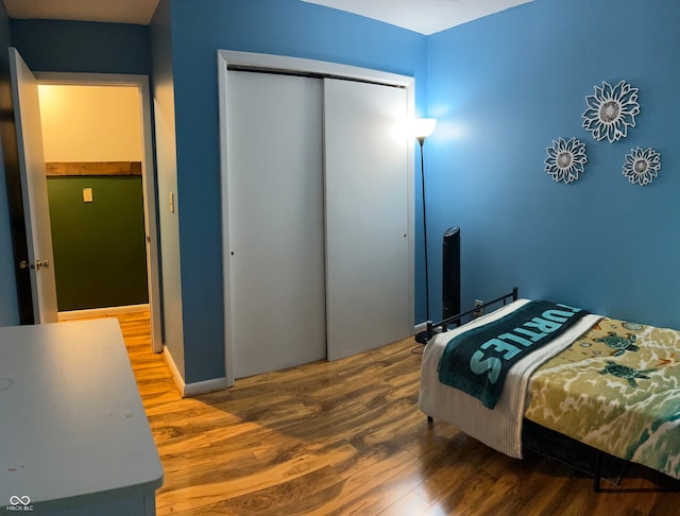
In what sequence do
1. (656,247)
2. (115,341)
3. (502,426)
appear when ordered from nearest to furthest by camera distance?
1. (115,341)
2. (502,426)
3. (656,247)

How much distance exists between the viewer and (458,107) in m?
3.85

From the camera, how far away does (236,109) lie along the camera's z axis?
10.4 feet

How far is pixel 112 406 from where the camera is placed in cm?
108

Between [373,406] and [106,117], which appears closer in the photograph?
[373,406]

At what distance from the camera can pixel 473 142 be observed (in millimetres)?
3762

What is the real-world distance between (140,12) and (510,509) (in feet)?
12.1

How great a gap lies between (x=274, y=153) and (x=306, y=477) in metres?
2.05

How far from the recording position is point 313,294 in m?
3.63

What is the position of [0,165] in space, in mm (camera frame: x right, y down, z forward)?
(-1913, -524, 2760)

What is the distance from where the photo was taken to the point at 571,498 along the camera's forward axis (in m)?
2.13

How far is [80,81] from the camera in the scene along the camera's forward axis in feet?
11.6

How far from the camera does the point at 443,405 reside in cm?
261

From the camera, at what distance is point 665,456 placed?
1.92m

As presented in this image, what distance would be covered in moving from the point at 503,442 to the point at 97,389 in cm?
187

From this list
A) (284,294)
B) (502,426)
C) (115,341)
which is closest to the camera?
(115,341)

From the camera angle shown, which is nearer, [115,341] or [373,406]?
[115,341]

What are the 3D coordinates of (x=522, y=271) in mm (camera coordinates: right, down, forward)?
(1320, 96, 3549)

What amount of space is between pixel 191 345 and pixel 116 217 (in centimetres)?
250

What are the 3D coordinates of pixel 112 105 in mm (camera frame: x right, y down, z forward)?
(-2334, -1561, 5016)

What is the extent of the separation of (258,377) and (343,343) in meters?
0.71

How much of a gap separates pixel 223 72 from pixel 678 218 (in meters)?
2.79
